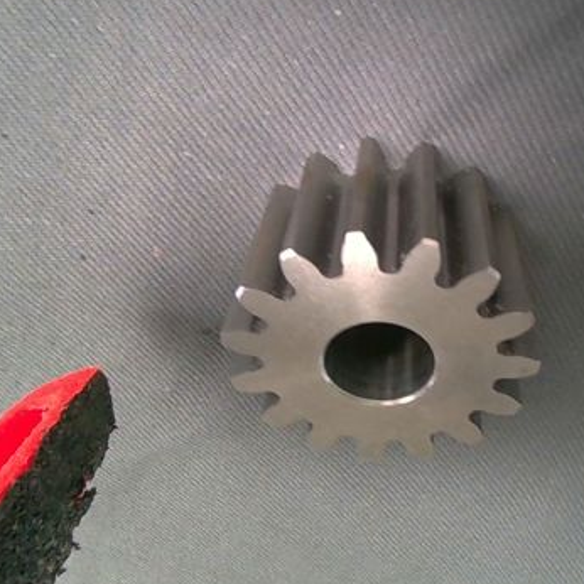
If I'm looking through this camera, how far away is the gear, in centimetres? Answer in JSON.
=> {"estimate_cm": 7.9}
How wide does the gear measure, in centimetres? Answer in JSON.
=> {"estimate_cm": 4.0}
